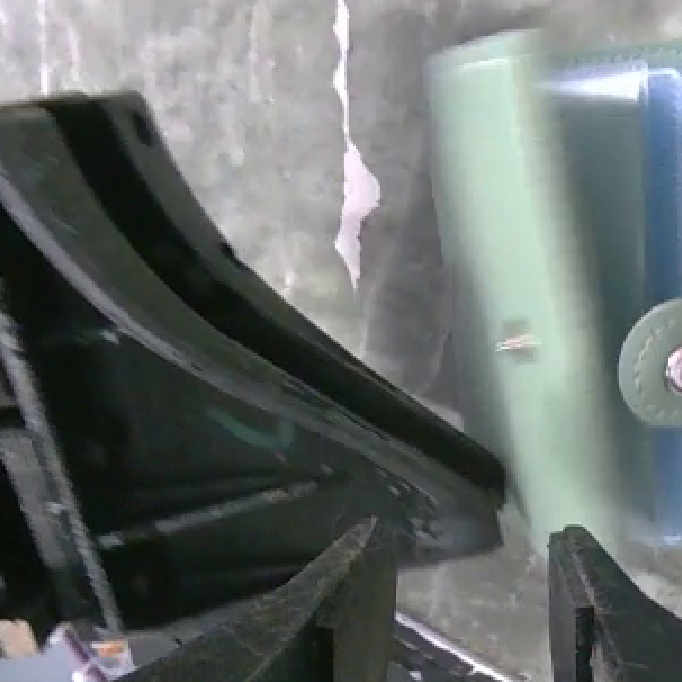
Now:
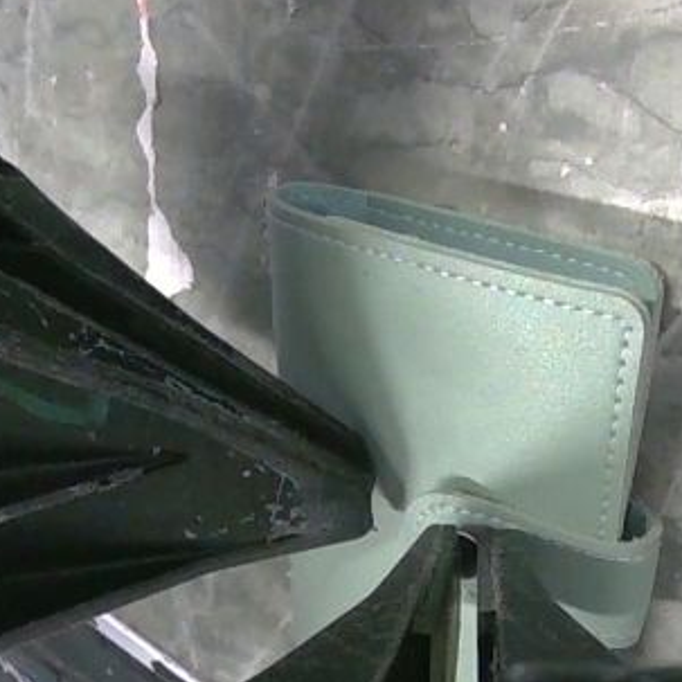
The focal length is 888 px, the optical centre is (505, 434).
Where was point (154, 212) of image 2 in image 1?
[348, 148]
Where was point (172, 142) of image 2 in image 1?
[361, 80]
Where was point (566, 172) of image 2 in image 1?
out of view
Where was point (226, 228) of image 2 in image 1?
[405, 139]
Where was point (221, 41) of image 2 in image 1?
out of view
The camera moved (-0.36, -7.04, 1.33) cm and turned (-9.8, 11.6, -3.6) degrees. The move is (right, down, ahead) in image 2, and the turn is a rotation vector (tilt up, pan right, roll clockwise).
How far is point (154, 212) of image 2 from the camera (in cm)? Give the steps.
In image 1: (348, 148)
Lens distortion: small
Corrected for the turn = (348, 148) rotated by (9.8, -11.6, 3.6) degrees = (159, -73)
Shift in y = -73 - 212 = -285 px
Pixels from centre = -73 - 434 = -507 px
Depth = (focal length * move down - pixels from centre * move ahead) / shift = (888 * (-7.04) - (-507) * 1.33) / (-285) = (-6251.52 - (-674.31)) / (-285) = -5577.21 / (-285) = 19.6 cm
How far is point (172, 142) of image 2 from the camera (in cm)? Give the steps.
In image 1: (361, 80)
Lens distortion: small
Corrected for the turn = (361, 80) rotated by (9.8, -11.6, 3.6) degrees = (176, -155)
Shift in y = -155 - 142 = -297 px
Pixels from centre = -155 - 434 = -589 px
Depth = (focal length * move down - pixels from centre * move ahead) / shift = (888 * (-7.04) - (-589) * 1.33) / (-297) = (-6251.52 - (-783.37)) / (-297) = -5468.15 / (-297) = 18.4 cm
